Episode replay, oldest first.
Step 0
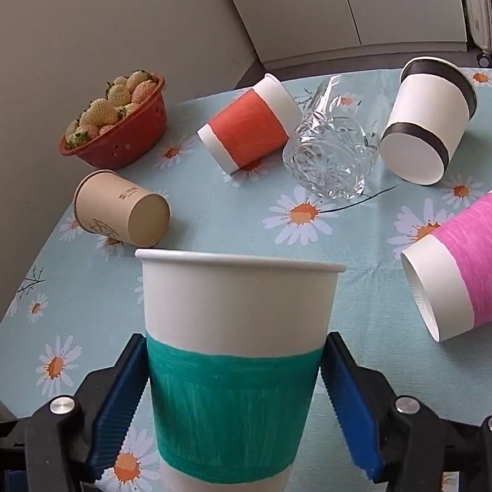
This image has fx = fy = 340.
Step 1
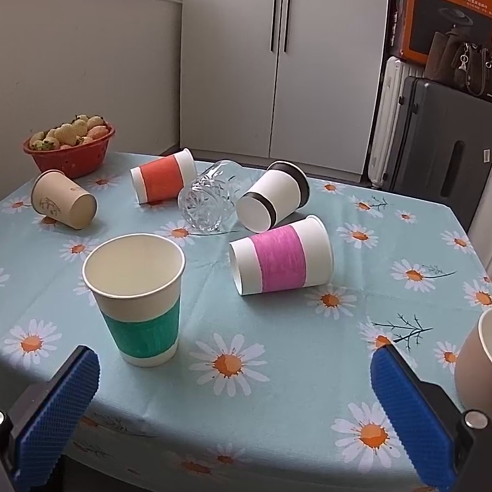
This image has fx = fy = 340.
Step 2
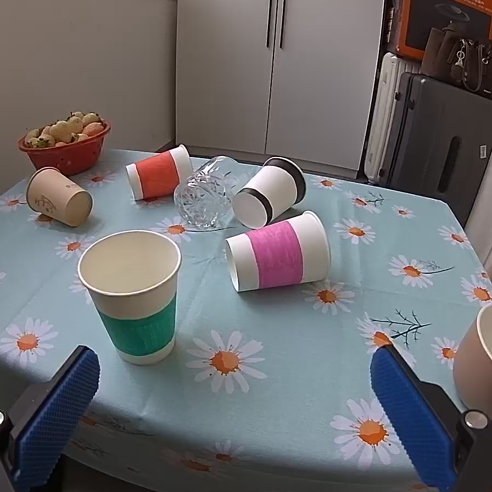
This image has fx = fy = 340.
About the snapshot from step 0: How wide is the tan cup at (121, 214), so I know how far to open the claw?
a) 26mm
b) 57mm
b

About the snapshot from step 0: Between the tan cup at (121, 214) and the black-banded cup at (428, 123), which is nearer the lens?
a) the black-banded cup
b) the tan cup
a

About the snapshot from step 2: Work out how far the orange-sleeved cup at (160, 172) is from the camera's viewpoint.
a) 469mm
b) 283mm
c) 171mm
a

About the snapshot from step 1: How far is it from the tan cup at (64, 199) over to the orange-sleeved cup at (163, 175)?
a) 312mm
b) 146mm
b

